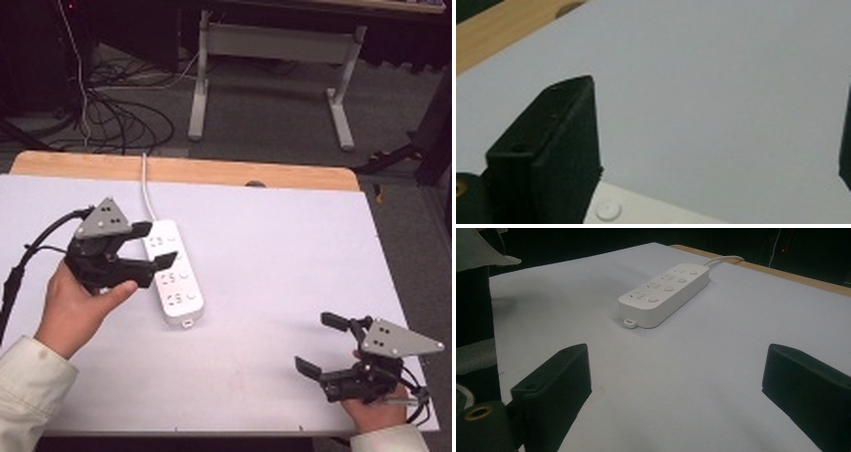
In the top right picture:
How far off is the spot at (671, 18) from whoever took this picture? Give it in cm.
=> 43.6 centimetres
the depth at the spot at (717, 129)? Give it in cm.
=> 33.4 centimetres
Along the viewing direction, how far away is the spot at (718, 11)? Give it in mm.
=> 442 millimetres
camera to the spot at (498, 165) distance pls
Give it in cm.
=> 7.6 centimetres
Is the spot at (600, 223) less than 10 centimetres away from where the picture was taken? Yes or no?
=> no
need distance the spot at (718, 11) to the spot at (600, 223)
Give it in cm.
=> 27.2 centimetres
